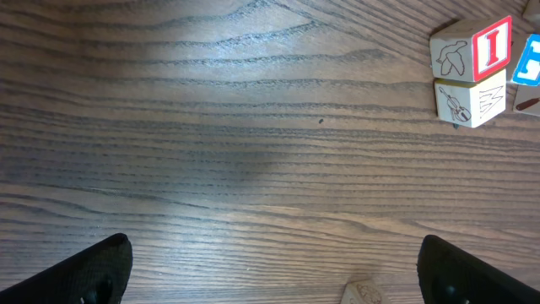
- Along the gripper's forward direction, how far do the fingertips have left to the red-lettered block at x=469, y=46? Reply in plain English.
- About 4.0 inches, forward only.
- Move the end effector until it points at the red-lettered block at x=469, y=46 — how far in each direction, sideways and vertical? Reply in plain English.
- Slide 4.6 inches right and 2.3 inches up.
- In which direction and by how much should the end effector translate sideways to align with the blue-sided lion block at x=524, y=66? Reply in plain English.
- Best guess: 6.6 inches right.
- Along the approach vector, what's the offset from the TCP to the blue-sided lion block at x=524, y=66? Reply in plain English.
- Roughly 4.5 inches ahead of the tips.
